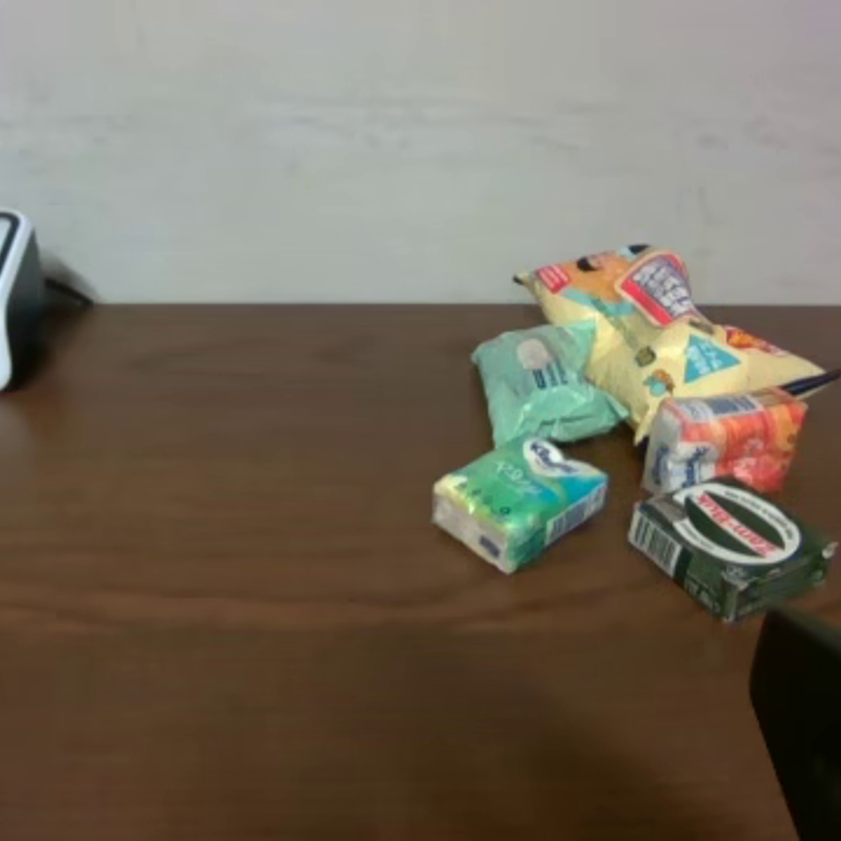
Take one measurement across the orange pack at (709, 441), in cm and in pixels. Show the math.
Physical span ≈ 7.1 cm
Edges: (647, 443), (794, 439)
Span in the image = √((794 - 647)² + (443 - 439)²) = 147 px
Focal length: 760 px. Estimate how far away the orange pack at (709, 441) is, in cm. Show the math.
Depth = focal length × physical span / span in the image = 760 × 7.1 / 147 = 36.7 cm
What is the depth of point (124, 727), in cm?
27.8
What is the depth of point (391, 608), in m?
0.332
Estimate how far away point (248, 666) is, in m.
0.303
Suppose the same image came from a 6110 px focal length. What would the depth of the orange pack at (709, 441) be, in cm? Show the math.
Depth = focal length × physical span / span in the image = 6110 × 7.1 / 147 = 295.1 cm
